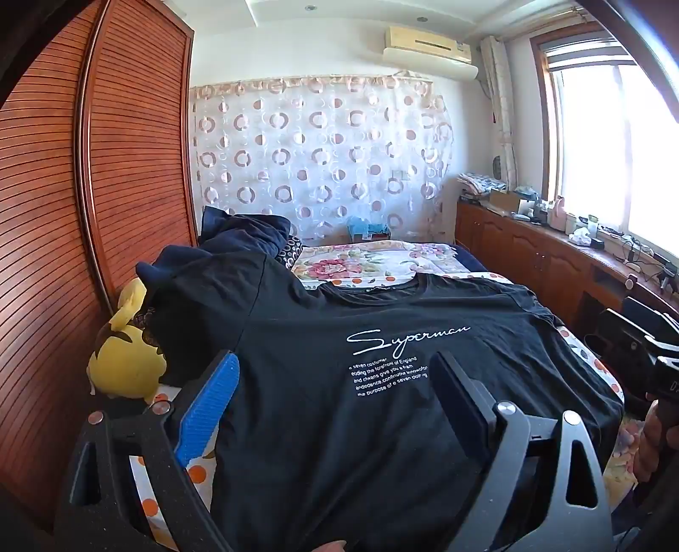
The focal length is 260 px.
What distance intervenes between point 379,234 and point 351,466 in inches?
79.65

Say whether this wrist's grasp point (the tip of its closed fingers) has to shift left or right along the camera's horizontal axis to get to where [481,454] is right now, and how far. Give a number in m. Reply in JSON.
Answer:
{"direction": "right", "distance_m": 0.046}

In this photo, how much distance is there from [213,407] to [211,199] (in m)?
2.317

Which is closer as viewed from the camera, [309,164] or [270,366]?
[270,366]

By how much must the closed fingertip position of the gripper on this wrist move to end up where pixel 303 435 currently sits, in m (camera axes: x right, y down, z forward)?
(-0.028, 0.110, 0.086)

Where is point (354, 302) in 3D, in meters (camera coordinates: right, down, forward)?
(0.037, 0.032, 0.439)

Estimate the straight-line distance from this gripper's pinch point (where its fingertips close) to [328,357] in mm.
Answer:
191

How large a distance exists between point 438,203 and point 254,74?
1981mm

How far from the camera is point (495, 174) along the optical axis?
6.422ft

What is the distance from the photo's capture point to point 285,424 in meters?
0.226

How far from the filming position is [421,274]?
0.526 meters

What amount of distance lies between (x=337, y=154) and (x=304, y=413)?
2.078 meters

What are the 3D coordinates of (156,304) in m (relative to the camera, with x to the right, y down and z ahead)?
(-0.254, 0.030, 0.311)

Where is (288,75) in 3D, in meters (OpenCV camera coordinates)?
(-0.365, -1.708, 1.599)

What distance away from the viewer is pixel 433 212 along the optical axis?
7.124 ft

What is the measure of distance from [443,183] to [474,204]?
1.138ft

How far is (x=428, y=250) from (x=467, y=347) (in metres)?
1.269

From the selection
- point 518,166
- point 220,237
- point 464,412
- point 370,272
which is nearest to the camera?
point 464,412

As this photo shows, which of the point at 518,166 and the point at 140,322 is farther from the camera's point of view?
the point at 518,166

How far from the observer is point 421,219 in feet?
7.185

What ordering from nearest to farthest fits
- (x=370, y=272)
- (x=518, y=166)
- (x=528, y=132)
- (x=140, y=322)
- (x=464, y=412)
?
1. (x=464, y=412)
2. (x=140, y=322)
3. (x=370, y=272)
4. (x=528, y=132)
5. (x=518, y=166)

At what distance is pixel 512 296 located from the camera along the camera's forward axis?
423 mm

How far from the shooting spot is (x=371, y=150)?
76.32 inches

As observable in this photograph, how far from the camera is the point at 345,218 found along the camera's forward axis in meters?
2.182

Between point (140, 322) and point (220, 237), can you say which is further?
point (220, 237)

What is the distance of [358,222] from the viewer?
7.054ft

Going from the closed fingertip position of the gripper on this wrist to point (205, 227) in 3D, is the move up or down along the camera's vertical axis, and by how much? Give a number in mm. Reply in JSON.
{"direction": "up", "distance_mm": 139}
